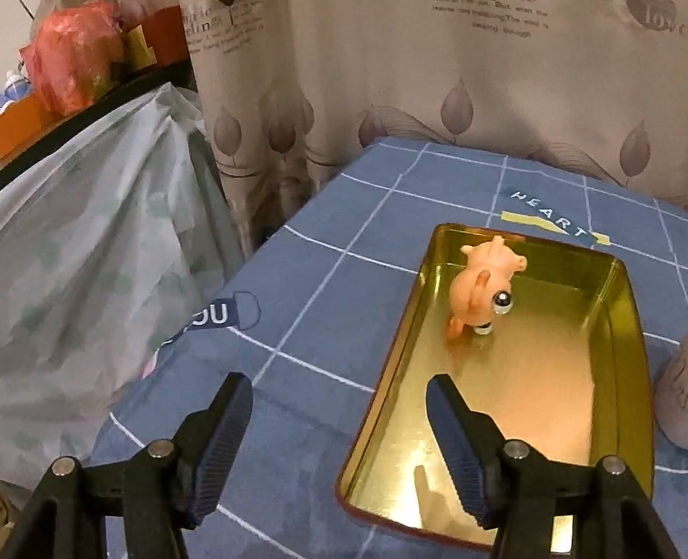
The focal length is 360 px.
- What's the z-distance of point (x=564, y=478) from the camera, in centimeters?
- 6.4 cm
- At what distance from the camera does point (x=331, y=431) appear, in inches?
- 8.6 in
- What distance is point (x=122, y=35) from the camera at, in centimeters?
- 48.7 cm
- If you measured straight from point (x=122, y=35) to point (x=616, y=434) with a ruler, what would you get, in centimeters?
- 94.0 cm
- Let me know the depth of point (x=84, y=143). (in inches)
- 17.9 in
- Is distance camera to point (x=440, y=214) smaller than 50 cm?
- yes
